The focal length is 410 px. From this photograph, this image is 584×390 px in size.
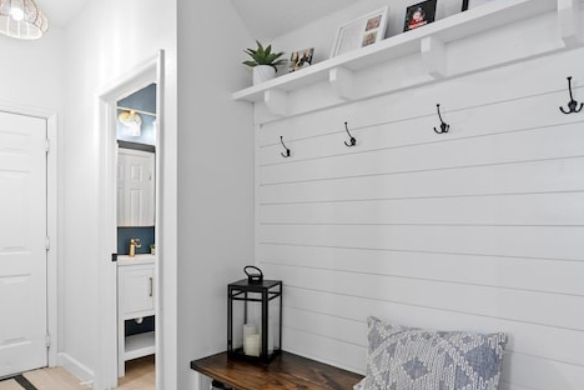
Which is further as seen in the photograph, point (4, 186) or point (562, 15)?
point (4, 186)

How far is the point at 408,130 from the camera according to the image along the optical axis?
6.26ft

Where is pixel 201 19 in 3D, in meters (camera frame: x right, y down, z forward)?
(-0.50, -0.96, 2.35)

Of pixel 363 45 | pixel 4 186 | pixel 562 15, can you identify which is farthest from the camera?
pixel 4 186

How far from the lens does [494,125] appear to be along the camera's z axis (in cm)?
165

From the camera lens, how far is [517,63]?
1608 mm

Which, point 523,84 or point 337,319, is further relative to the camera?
point 337,319

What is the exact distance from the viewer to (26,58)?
11.1ft

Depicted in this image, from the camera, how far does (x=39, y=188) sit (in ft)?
11.1

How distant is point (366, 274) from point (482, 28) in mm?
1158

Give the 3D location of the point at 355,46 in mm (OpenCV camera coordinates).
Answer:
(308, -716, 2075)

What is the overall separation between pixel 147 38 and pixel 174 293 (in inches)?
58.2

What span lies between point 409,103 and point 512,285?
89 centimetres

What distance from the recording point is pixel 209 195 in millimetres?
2322

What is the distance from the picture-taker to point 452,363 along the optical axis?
148 cm

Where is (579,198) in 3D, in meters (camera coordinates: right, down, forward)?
(1.00, 0.01, 1.44)

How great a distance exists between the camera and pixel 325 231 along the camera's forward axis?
222 centimetres

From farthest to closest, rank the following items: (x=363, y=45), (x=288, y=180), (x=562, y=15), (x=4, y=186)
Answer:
(x=4, y=186), (x=288, y=180), (x=363, y=45), (x=562, y=15)

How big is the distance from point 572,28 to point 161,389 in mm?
2419

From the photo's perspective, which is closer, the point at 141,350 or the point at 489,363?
the point at 489,363

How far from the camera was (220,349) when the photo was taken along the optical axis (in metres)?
2.31

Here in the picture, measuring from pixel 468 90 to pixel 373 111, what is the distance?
45 cm

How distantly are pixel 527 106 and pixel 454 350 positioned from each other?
0.95m
